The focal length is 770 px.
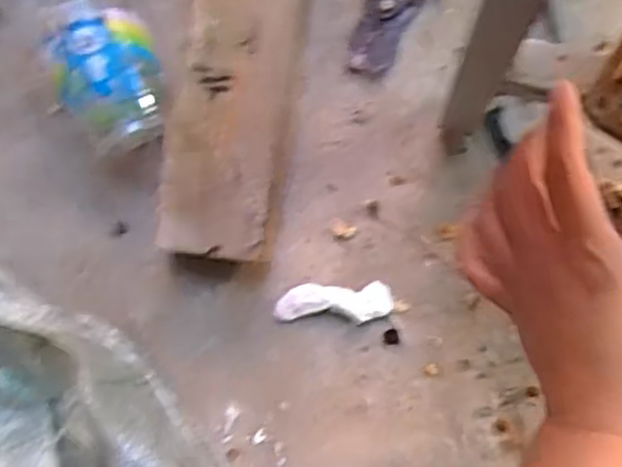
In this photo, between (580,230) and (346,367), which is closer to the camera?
(580,230)

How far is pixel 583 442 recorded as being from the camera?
0.326 m

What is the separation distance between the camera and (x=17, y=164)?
53.9 cm

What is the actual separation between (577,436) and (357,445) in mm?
213

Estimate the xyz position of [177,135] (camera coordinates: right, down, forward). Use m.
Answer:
(-0.083, -0.061, 0.489)

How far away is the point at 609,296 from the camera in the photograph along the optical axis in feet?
1.085

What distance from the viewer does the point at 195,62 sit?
1.609 feet

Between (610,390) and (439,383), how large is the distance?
7.80 inches

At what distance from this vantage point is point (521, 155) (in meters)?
0.362

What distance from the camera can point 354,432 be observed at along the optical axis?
1.695ft

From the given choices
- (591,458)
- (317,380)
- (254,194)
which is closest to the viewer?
(591,458)

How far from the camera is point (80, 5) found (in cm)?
47.5

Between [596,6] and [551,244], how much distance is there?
25.3cm

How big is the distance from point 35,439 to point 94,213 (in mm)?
184

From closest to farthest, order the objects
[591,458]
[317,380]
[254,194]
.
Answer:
[591,458] → [254,194] → [317,380]

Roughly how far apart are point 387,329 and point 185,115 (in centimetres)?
19.2

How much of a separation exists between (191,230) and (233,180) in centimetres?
4.0

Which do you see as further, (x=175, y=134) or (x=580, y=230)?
(x=175, y=134)

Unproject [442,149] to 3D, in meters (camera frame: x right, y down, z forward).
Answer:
(0.090, -0.057, 0.524)

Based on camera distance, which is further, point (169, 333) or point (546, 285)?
point (169, 333)

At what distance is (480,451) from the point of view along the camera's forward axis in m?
0.514

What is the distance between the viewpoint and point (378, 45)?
1.705 feet

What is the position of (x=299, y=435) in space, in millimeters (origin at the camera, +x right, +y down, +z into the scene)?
(-7, 138, 522)
